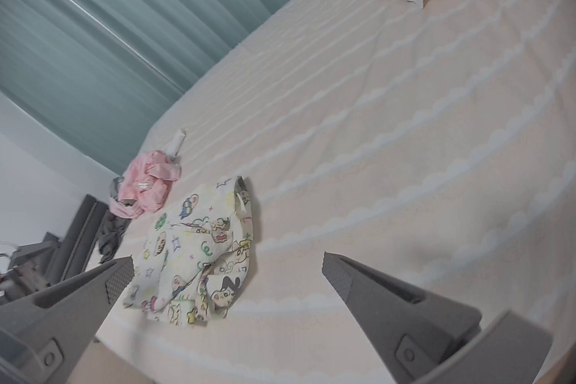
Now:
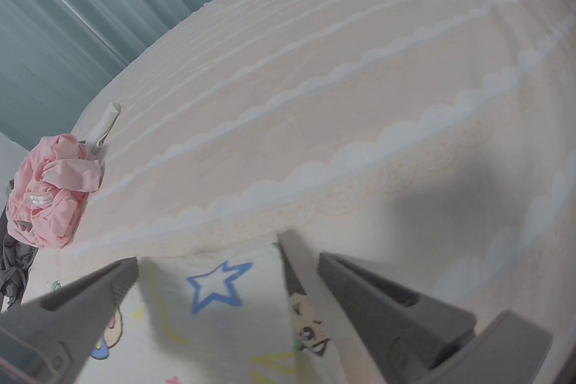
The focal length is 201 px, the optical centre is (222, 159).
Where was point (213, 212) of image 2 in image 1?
[229, 176]
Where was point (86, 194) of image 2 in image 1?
[171, 181]
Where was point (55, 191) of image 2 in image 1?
[155, 180]
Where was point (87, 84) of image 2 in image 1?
[151, 108]
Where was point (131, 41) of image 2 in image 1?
[184, 73]
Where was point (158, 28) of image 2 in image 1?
[205, 60]
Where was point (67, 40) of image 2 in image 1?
[132, 75]
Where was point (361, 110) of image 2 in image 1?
[276, 138]
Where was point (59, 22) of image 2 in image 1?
[124, 61]
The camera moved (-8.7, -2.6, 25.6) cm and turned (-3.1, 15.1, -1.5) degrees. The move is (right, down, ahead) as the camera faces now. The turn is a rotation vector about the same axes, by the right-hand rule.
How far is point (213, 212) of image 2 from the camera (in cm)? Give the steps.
In image 1: (229, 176)
Lens distortion: small
With the camera's turn undone = (229, 176) rotated by (3.1, -15.1, 1.5) degrees = (175, 165)
Disparity in y = 165 - 212 = -47 px
Pixels from centre = 165 - 159 = 6 px
Depth = (focal length * move down - pixels from centre * move ahead) / disparity = (201 * (-2.6) - 6 * 25.6) / (-47) = (-522.6 - 153.6) / (-47) = -676.2 / (-47) = 14.4 cm
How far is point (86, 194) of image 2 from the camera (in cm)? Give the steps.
In image 1: (171, 181)
Lens distortion: too large to triangulate
Depth: about 30.2 cm
